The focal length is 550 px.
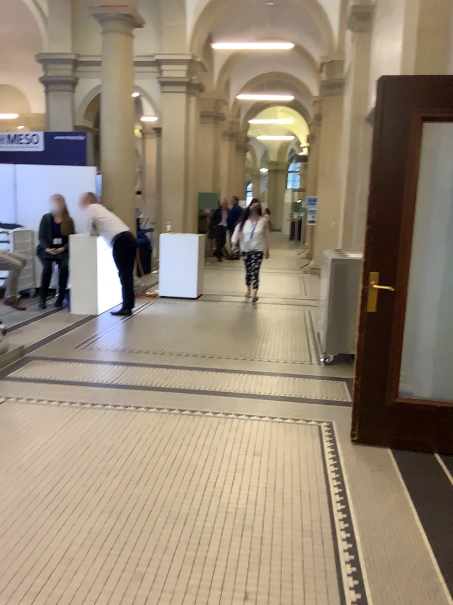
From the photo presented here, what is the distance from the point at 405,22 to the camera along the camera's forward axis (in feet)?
13.0

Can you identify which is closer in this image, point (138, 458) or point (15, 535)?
point (15, 535)

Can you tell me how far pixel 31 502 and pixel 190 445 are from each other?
990 mm

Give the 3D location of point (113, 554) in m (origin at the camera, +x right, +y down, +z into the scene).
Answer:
(-0.47, 1.03, 2.26)

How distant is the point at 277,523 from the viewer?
8.28 ft

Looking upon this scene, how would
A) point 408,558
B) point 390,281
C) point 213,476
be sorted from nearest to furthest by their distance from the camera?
1. point 408,558
2. point 213,476
3. point 390,281

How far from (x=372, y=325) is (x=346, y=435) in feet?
2.59

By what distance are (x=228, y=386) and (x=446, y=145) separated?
7.88 ft

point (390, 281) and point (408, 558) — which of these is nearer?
point (408, 558)

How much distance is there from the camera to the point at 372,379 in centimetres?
325

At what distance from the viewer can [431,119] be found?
3.01 metres

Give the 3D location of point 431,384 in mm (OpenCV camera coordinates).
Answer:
(1330, 531, 3533)

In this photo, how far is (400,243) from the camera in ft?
10.3

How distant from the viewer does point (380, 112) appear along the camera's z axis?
3.04 meters

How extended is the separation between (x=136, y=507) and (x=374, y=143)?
7.67 feet

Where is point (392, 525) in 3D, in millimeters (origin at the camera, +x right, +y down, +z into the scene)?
(766, 1025, 2511)

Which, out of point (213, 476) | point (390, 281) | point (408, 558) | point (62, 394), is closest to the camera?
point (408, 558)

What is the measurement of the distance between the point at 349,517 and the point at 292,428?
1.12 m

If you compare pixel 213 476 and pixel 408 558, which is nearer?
pixel 408 558

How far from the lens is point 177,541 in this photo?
7.77 ft

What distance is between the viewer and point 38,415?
144 inches

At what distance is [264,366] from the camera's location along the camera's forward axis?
4.86 metres

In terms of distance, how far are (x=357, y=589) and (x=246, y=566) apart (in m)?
0.43
